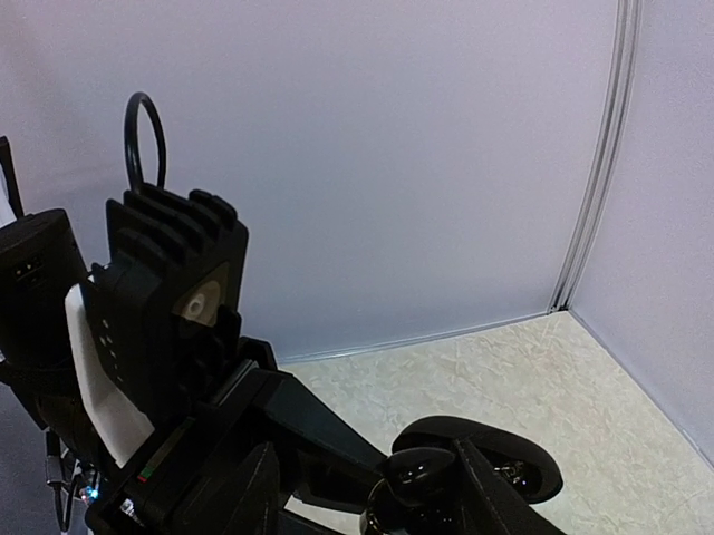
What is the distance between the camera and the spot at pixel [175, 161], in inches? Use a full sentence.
The depth of the spot at pixel [175, 161] is 16.1 inches.

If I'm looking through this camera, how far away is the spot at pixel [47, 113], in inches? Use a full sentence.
The range from the camera to the spot at pixel [47, 113] is 12.9 inches.

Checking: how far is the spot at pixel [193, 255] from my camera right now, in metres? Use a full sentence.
From the lens, the spot at pixel [193, 255] is about 0.067 metres away.

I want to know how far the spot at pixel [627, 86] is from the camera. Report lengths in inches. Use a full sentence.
The spot at pixel [627, 86] appears at a camera distance of 18.6 inches.

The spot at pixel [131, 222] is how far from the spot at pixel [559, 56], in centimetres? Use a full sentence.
The segment joining the spot at pixel [559, 56] and the spot at pixel [131, 222] has a length of 60.2 centimetres.

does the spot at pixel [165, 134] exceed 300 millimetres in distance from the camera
Yep

